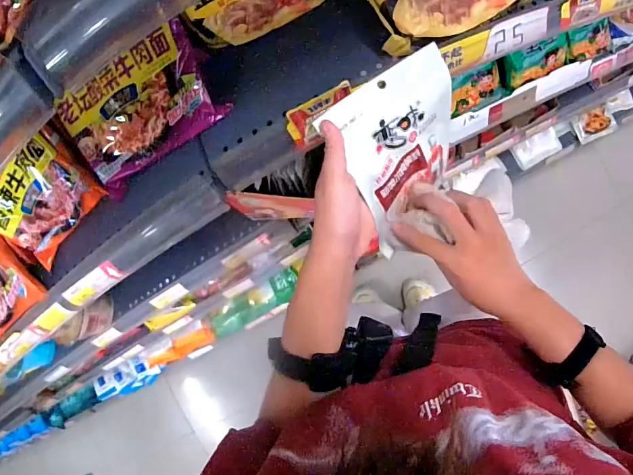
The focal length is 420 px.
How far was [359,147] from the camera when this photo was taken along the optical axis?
1.052ft

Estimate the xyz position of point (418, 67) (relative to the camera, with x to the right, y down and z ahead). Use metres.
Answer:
(0.081, -0.144, 0.322)

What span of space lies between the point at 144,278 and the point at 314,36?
19.41 inches

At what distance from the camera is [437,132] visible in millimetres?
369

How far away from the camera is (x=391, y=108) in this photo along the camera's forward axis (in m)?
0.324

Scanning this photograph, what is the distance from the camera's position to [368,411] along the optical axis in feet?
0.994

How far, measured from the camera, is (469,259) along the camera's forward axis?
34.5 cm

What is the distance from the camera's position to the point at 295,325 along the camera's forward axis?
13.08 inches

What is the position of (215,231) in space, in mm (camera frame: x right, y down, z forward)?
(-166, -9, 667)

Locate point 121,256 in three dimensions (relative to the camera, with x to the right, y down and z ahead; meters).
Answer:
(-0.220, 0.021, 0.427)

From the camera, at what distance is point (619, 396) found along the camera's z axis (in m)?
0.275

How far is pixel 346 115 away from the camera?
316 mm

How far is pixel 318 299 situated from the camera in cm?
32.5

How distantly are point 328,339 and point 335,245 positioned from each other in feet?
0.265
